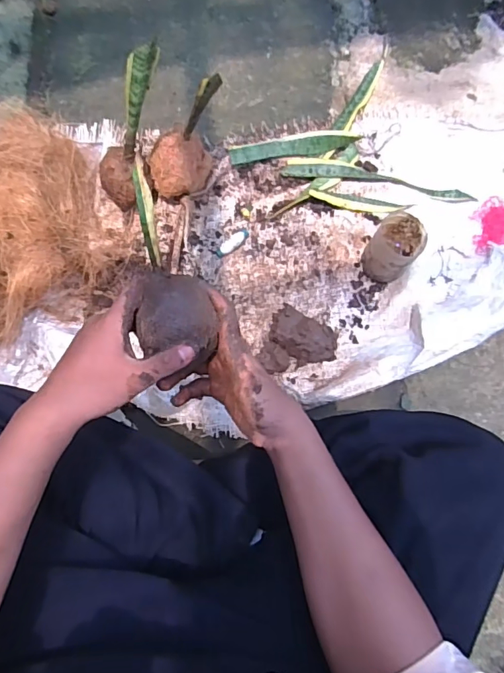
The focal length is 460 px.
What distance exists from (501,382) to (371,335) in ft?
0.652

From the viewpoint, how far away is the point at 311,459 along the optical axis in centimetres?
40.6

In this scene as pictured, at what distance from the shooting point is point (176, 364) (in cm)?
38.4

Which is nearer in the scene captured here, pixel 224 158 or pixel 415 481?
pixel 415 481

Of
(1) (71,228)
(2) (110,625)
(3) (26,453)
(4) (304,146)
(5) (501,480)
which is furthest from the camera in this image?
(4) (304,146)

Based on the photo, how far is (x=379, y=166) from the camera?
756 millimetres

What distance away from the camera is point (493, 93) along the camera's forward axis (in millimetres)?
779

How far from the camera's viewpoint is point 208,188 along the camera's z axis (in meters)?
0.729

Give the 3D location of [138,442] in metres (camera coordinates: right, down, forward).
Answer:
(-0.130, 0.120, 0.523)

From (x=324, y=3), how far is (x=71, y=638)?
1.003 meters

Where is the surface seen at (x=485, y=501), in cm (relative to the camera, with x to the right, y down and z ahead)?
(21.6, 15.3, 44.2)

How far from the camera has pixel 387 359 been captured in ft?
2.144

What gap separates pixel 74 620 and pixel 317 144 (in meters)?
0.704

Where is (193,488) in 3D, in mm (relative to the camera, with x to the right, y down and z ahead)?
(-67, 171, 524)

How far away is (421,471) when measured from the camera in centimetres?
43.3

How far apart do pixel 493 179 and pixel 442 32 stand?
298 millimetres

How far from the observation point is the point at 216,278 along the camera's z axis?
2.370 ft

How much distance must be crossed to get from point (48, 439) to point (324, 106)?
69.6cm

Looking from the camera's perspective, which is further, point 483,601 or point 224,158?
point 224,158

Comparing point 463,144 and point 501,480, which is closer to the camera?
point 501,480

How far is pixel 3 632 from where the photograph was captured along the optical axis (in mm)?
382

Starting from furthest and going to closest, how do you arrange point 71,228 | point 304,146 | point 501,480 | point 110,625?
point 304,146
point 71,228
point 501,480
point 110,625

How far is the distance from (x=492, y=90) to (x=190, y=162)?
52.8 centimetres
